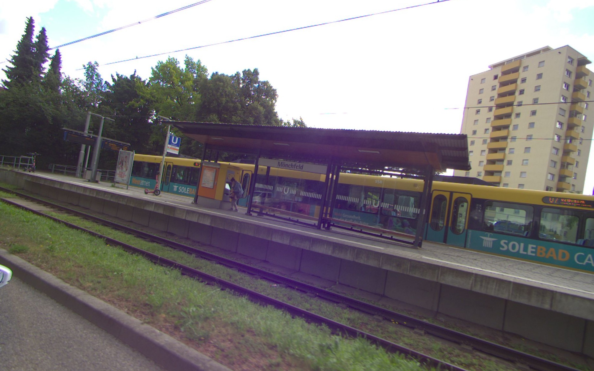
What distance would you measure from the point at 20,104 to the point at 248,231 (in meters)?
37.4

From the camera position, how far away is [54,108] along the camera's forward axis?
30.5m

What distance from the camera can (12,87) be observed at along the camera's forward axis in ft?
102

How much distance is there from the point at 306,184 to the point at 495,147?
78.8m

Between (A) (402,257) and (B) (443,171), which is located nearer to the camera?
(A) (402,257)

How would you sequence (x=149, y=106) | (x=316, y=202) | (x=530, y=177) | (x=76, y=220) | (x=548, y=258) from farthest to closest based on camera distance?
1. (x=530, y=177)
2. (x=149, y=106)
3. (x=316, y=202)
4. (x=76, y=220)
5. (x=548, y=258)

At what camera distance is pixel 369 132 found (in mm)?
8347

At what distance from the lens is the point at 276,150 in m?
12.2

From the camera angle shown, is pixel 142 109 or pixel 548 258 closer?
pixel 548 258

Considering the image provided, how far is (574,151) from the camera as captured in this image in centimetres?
7289

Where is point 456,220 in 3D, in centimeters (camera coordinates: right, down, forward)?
(741, 119, 1428)

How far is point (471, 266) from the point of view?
6.81m

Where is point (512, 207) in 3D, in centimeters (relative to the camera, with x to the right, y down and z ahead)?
(919, 58, 1308)

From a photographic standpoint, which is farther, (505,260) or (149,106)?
(149,106)

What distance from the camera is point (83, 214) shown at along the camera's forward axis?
40.7 ft

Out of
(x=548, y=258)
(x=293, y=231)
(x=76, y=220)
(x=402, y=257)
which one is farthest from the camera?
(x=76, y=220)

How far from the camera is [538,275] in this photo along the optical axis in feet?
23.0

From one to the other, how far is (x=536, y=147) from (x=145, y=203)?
82.4m

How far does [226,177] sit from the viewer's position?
43.9 feet

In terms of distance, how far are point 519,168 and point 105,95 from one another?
82.6m

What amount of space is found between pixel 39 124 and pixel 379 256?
41.7 meters

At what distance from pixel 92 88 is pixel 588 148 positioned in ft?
341

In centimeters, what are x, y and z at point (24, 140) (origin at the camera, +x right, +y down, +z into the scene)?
(-2808, -527, 3127)
